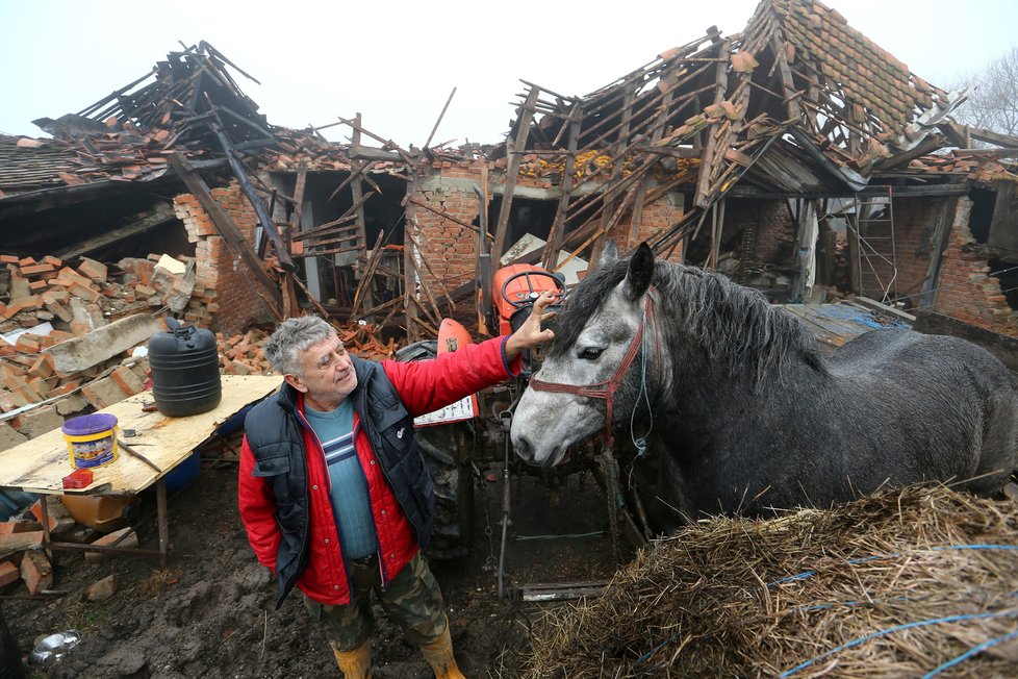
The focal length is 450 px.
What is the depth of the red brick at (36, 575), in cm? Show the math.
Edge pixels: (36, 550), (36, 595)
Real size ≈ 33.5 cm
Apparent size = 595 - 550 = 45 px
Distance = focal length * real size / apparent size = 450 * 33.5 / 45 = 335.0 cm
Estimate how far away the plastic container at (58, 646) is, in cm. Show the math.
Edge pixels: (30, 659), (79, 634)
Real size ≈ 34.9 cm
Apparent size = sqrt((79 - 30)^2 + (659 - 634)^2) = 55 px
Distance = focal length * real size / apparent size = 450 * 34.9 / 55 = 285.5 cm
